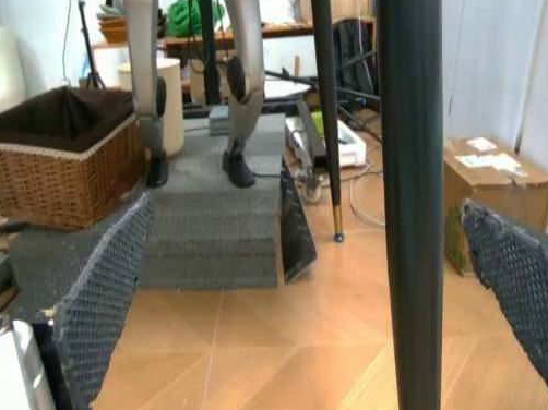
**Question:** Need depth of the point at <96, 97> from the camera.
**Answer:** 124.2 cm

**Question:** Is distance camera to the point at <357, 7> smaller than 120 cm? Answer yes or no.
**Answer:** no

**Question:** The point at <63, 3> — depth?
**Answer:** 235.5 cm

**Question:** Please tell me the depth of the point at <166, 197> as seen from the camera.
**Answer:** 112.6 cm

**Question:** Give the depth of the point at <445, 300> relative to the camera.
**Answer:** 86.2 cm

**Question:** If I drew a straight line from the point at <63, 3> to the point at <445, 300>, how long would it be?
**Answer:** 267.3 cm

